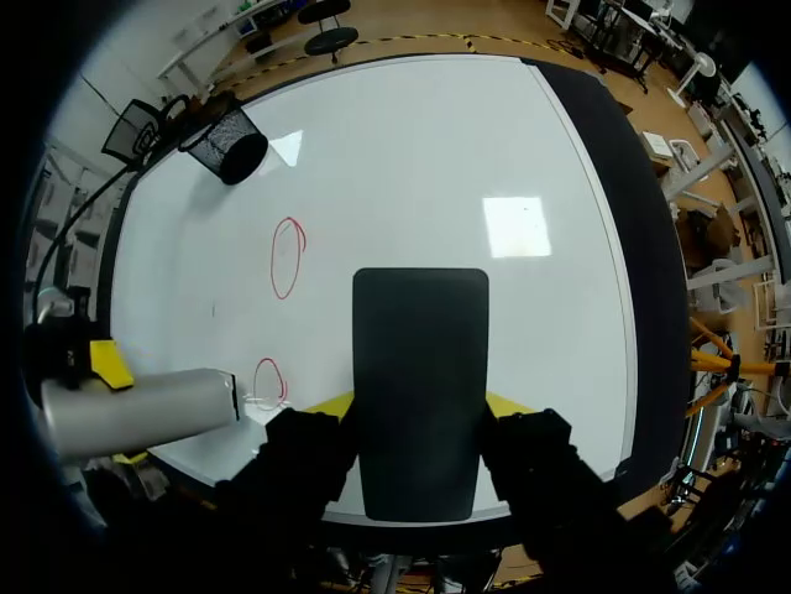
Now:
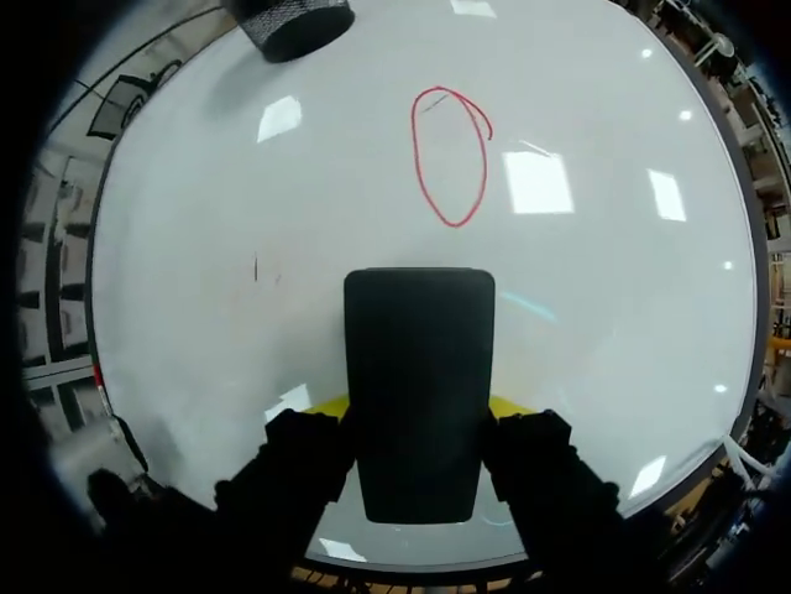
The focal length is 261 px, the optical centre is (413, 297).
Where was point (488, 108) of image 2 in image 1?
[308, 227]
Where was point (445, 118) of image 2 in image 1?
[287, 238]
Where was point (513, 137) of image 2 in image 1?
[315, 245]
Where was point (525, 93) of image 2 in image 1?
[333, 210]
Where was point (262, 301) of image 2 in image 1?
[214, 324]
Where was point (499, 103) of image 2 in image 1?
[315, 222]
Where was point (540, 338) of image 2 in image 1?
[315, 352]
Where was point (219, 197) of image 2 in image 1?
[198, 268]
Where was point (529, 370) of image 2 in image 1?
[311, 368]
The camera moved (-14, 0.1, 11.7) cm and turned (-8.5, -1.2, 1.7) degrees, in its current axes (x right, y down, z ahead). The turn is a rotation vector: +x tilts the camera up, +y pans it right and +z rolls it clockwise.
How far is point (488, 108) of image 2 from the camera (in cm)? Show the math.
Match in image 1: (308, 227)
Lens distortion: too large to triangulate
Depth by eye ≈ 10.7 cm
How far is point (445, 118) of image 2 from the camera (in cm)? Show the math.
Match in image 1: (287, 238)
Lens distortion: too large to triangulate
Depth by eye ≈ 10.9 cm
